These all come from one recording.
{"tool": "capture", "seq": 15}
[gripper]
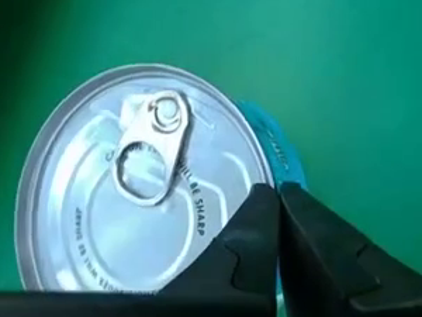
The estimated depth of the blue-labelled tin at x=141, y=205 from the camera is 0.122 metres.
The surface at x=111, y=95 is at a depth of 0.130 metres.
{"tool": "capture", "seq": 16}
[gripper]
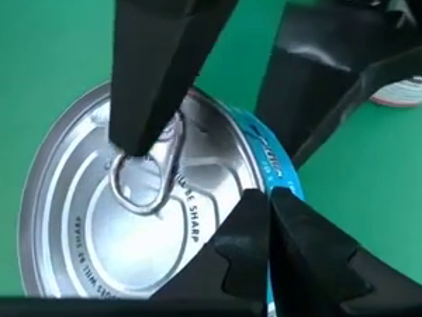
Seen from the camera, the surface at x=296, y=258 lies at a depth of 0.079 metres.
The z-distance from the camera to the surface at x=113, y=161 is 0.129 metres.
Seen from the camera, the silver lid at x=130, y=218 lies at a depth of 0.125 metres.
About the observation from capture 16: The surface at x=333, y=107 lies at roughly 0.143 metres from the camera.
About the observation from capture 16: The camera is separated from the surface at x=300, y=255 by 0.076 metres.
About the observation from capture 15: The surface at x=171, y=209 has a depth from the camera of 0.121 metres.
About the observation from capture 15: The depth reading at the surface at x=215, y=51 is 0.176 metres.
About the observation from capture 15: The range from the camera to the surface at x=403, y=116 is 0.162 metres.
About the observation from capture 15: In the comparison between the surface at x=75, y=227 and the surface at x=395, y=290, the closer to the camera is the surface at x=395, y=290.
